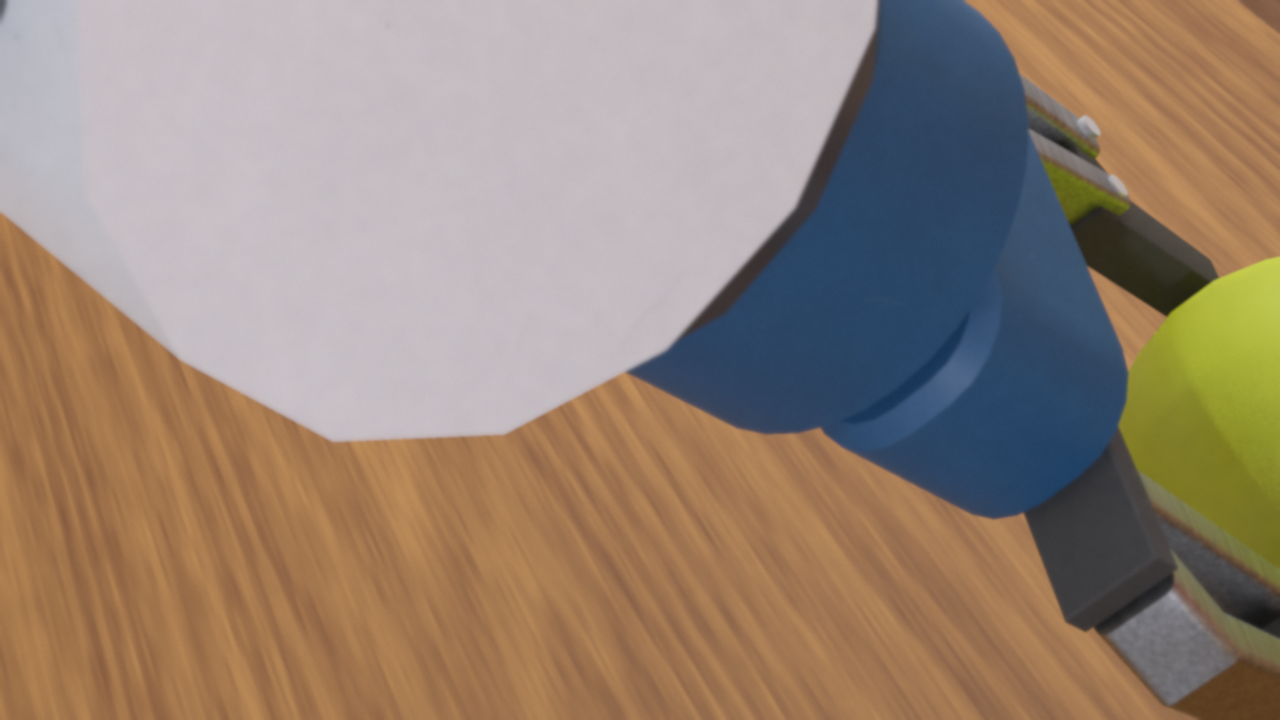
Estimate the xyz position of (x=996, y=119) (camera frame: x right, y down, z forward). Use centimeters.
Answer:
(4.8, -3.3, 38.1)

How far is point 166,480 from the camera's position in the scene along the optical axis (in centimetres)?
70.1

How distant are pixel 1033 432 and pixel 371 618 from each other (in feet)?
0.912

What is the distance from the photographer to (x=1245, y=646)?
0.403 m

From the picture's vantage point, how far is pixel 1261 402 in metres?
0.457

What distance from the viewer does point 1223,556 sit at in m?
0.417

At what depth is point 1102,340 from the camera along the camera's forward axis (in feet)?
1.329

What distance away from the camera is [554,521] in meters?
0.666

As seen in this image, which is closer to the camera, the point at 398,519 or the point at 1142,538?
the point at 1142,538

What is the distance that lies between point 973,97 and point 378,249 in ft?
0.356

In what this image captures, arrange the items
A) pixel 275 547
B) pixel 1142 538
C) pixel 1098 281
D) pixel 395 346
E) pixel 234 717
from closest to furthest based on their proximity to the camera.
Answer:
pixel 395 346 → pixel 1142 538 → pixel 234 717 → pixel 275 547 → pixel 1098 281

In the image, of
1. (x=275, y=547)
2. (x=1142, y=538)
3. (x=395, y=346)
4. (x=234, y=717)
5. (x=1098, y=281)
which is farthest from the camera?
(x=1098, y=281)

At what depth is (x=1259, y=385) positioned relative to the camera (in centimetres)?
45.9

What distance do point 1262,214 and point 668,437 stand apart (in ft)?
0.574

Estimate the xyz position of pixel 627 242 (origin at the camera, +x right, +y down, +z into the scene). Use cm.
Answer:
(-0.1, -1.3, 32.3)

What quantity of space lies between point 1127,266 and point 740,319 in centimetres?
14.8

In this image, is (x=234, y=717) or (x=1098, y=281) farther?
(x=1098, y=281)

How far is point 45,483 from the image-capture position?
0.706m

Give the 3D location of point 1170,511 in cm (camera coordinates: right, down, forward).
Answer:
(7.7, 2.2, 41.0)

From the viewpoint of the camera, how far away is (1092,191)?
0.480 metres

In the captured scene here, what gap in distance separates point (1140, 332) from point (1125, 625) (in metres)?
0.308

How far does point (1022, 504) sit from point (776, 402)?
0.045 meters

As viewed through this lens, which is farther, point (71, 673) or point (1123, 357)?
point (71, 673)
